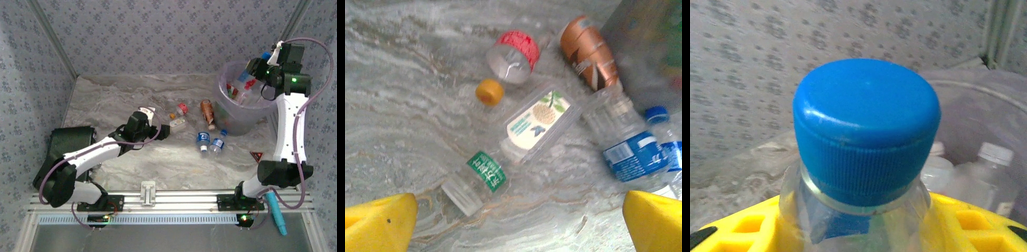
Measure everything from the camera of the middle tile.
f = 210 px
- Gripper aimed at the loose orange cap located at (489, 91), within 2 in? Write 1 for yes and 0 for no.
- 1
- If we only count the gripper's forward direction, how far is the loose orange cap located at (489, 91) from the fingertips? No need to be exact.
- 0.15 m.
